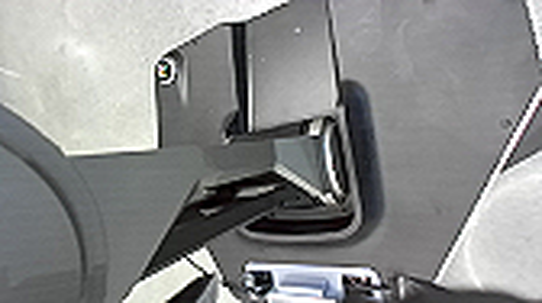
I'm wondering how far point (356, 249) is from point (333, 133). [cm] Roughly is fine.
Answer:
16 centimetres
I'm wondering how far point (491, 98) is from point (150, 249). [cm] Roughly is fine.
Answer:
39 centimetres
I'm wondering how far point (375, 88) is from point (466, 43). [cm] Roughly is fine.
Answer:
11 centimetres
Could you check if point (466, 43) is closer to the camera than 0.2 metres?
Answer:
no
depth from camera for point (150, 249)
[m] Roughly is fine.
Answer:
0.16 metres
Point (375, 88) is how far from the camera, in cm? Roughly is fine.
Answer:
40 centimetres
